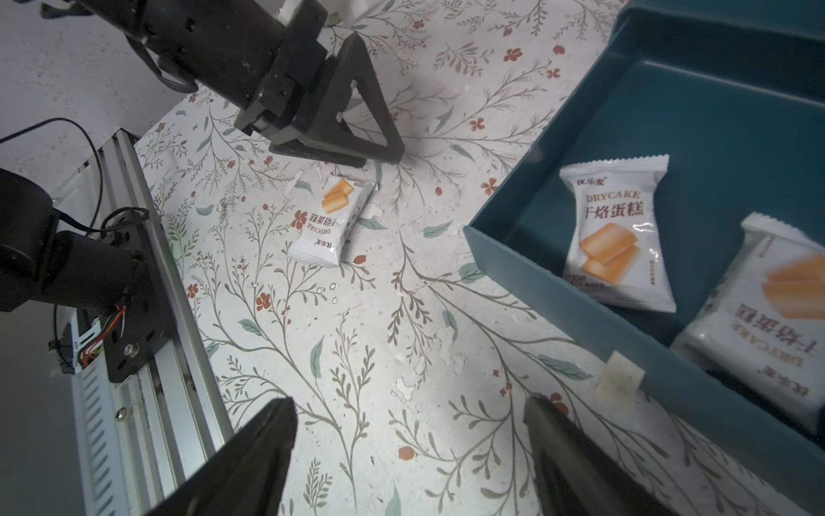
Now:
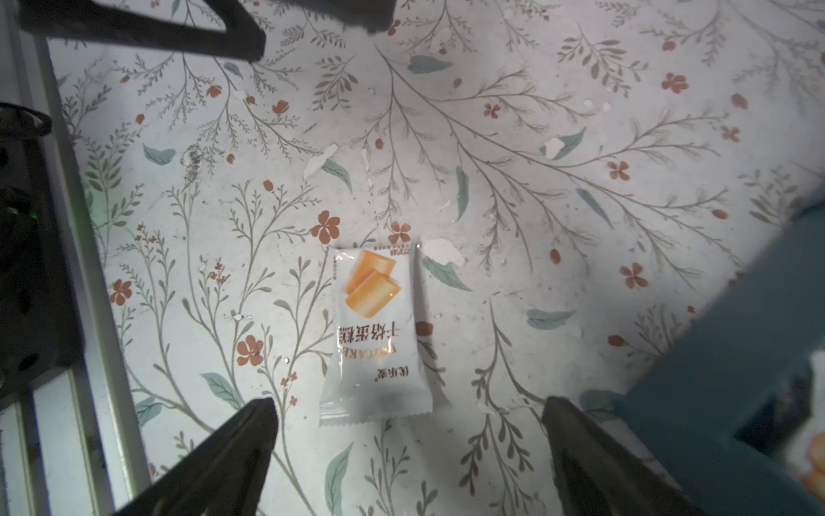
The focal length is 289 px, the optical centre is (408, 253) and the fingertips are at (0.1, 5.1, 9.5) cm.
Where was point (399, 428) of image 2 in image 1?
[350, 319]
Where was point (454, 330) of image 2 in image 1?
[378, 254]
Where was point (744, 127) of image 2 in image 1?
[563, 66]
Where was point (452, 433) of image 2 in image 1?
[381, 313]
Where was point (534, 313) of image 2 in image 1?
[427, 229]
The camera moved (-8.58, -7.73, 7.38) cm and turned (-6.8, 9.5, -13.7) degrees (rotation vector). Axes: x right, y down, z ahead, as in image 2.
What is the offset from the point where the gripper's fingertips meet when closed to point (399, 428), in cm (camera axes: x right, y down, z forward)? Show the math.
Same point in image 1: (350, 319)
Lens distortion: small
With the camera's turn undone = (350, 319) rotated by (6.8, -9.5, 13.7) degrees = (289, 265)
Shift in y = 265 - 428 = -163 px
Pixels from centre = 265 - 253 = 12 px
Depth = (focal length · move down - pixels from centre · move ahead) / shift = (289 · (-7.73) - 12 · 7.38) / (-163) = (-2233.97 - 88.56) / (-163) = -2322.53 / (-163) = 14.2 cm
Right of the camera ≈ -0.5 cm
Down from the camera ≈ 8.0 cm
From the fingertips = (right, down, depth) - fingertips = (-0.5, 8.0, 14.2) - (0.1, 5.1, 9.5) = (-0.6, 2.9, 4.7) cm
Would the fingertips close on that exact spot? no
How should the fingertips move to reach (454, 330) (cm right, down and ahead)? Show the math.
Same point in image 1: (378, 254)
Lens distortion: small
With the camera's turn undone = (378, 254) rotated by (6.8, -9.5, 13.7) degrees = (333, 206)
Shift in y = 206 - 330 = -124 px
Pixels from centre = 206 - 253 = -47 px
Depth = (focal length · move down - pixels from centre · move ahead) / shift = (289 · (-7.73) - (-47) · 7.38) / (-124) = (-2233.97 - (-346.86)) / (-124) = -1887.11 / (-124) = 15.2 cm
Right of the camera ≈ 2.4 cm
Down from the camera ≈ 3.8 cm
From the fingertips = (right, down, depth) - fingertips = (2.4, 3.8, 15.2) - (0.1, 5.1, 9.5) = (2.3, -1.3, 5.7) cm
Would the fingertips close on that exact spot? no
